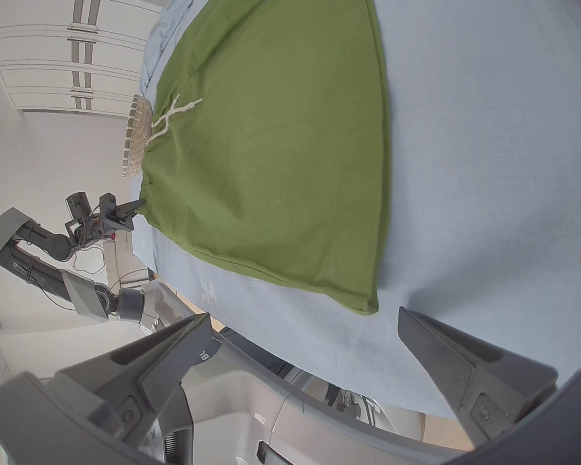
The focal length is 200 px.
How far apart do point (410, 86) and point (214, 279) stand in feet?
0.810

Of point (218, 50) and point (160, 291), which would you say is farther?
point (160, 291)

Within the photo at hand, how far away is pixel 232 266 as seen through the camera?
182 mm

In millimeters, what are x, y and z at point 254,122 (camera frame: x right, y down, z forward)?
(-30, -90, 151)

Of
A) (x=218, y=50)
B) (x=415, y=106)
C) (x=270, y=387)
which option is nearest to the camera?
(x=415, y=106)

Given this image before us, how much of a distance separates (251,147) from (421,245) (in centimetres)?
13.9

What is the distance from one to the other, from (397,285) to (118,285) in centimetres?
352.5

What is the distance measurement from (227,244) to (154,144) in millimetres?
317

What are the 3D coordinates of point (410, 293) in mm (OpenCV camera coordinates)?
(57, 30, 87)

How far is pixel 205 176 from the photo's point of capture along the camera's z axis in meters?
0.190

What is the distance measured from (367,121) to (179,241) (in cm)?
27.0

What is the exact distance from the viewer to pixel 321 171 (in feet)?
0.369

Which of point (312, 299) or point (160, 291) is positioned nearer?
point (312, 299)

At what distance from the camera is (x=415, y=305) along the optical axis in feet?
0.279

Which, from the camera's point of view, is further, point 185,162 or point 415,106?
point 185,162

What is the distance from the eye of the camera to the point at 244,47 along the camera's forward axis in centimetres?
15.9

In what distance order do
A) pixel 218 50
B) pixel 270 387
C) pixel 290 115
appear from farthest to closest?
pixel 218 50
pixel 270 387
pixel 290 115

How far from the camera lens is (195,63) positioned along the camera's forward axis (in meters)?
0.210

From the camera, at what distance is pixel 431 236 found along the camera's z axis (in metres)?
0.079

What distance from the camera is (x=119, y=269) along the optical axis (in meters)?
2.458

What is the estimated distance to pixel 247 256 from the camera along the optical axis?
166 mm

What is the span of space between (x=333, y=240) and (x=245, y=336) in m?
0.149

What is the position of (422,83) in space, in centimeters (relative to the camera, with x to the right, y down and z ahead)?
(6.4, -7.1, 7.0)
